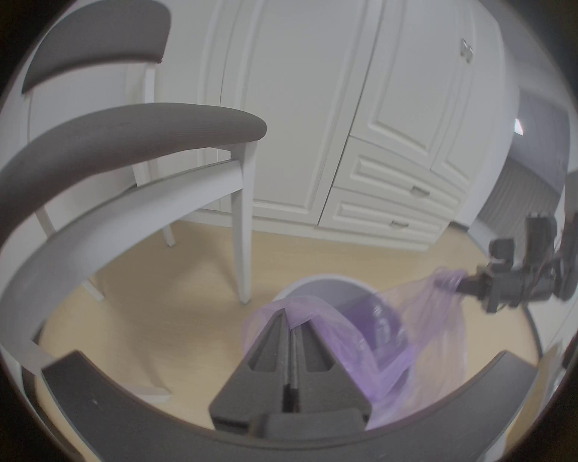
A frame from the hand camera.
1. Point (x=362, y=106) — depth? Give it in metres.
About 0.362 metres
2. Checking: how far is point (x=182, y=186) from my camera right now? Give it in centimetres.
About 12.3 centimetres
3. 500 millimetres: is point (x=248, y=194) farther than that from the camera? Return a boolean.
False
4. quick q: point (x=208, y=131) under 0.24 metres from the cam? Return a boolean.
True
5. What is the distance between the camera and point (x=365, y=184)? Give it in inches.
About 20.7 inches
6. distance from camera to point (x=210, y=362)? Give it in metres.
About 0.273 metres
